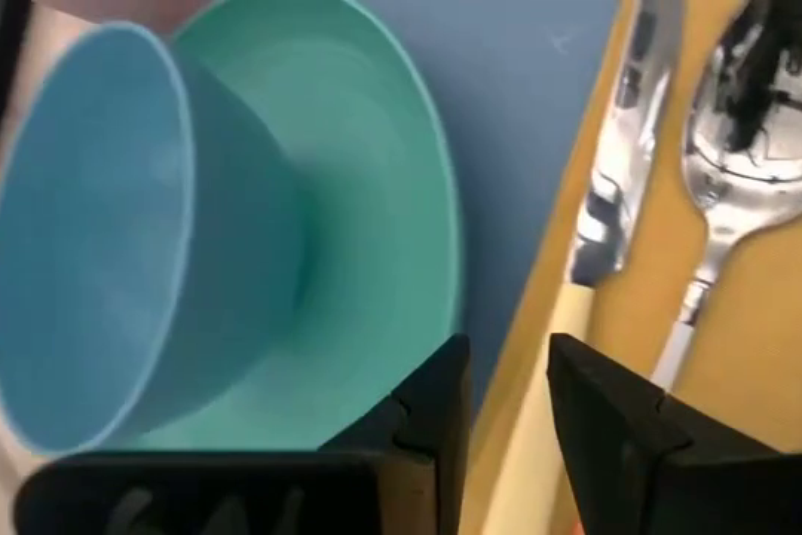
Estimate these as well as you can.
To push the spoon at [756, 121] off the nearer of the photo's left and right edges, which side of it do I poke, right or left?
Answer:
Left.
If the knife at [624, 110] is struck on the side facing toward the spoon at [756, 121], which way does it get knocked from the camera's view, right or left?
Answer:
Left.
